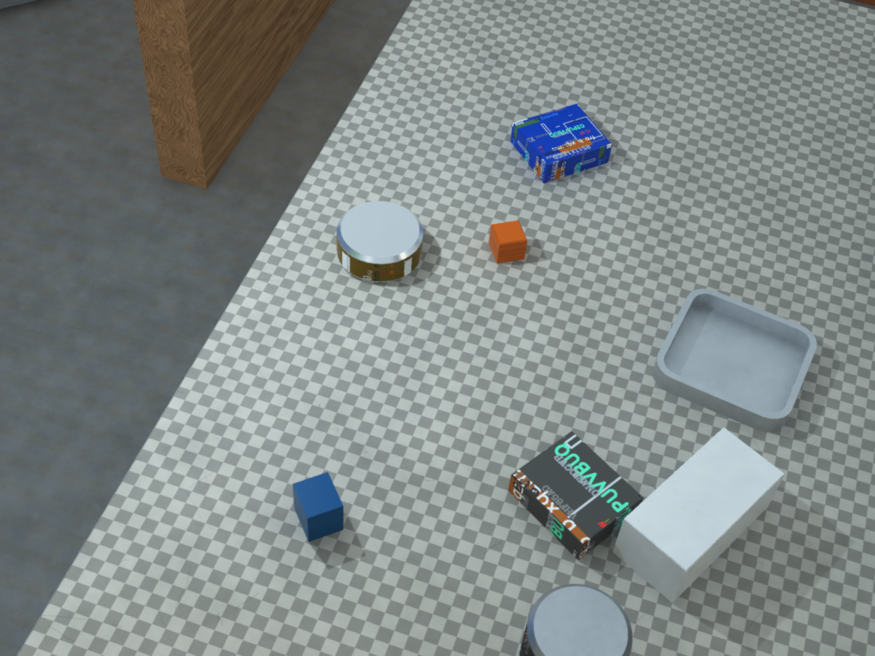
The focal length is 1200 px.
Operator: How far away from the viewer does the tray near (x=735, y=359) sit?
1. 17.0 centimeters
2. 113.4 centimeters
3. 60.2 centimeters
4. 32.0 centimeters
Robot: 2
Operator: So how far away from us is the box near (x=697, y=514) in this picture?
1. 96.2 centimeters
2. 187.2 centimeters
Robot: 1
Operator: Depth of the surface at (x=773, y=334) from the viewer?
1. 74.4 centimeters
2. 115.6 centimeters
Robot: 2
